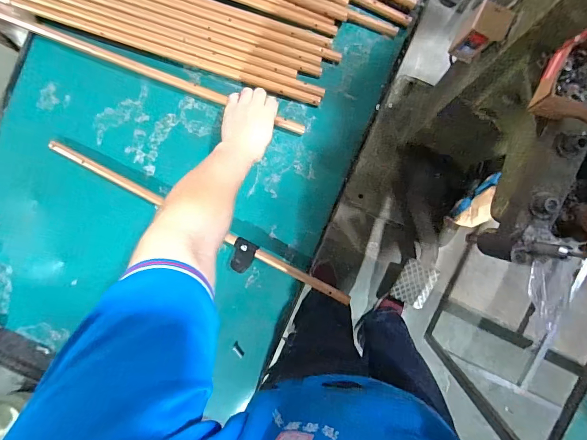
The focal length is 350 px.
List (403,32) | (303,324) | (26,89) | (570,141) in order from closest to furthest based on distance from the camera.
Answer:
(570,141), (403,32), (26,89), (303,324)

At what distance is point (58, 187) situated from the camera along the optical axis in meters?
0.678

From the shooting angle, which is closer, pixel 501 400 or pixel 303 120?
pixel 303 120

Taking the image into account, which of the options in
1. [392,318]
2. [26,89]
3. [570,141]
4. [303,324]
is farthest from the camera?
[392,318]

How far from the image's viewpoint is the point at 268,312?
652 mm

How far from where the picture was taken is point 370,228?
1.382 metres

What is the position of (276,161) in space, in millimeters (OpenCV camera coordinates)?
(-28, -105, 642)

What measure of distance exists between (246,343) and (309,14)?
0.598 metres

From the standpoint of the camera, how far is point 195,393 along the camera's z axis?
0.239 meters

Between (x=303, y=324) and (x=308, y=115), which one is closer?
(x=308, y=115)

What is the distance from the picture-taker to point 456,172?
1.177 meters

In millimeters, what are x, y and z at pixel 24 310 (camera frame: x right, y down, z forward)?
(-495, 168, 694)

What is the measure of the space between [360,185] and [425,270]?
400mm

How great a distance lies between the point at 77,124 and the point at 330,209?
19.30 inches

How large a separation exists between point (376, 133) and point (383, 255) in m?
0.486

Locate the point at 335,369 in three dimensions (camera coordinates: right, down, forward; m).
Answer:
(0.120, 0.415, 0.965)

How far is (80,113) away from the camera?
2.241 feet

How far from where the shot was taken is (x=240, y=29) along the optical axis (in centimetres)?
63.2

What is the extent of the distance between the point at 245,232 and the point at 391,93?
97.4 centimetres

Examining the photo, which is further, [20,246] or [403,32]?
[20,246]

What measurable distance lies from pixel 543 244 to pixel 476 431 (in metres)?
1.431

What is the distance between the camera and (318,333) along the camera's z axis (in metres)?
1.083

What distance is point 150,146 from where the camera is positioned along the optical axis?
670 millimetres
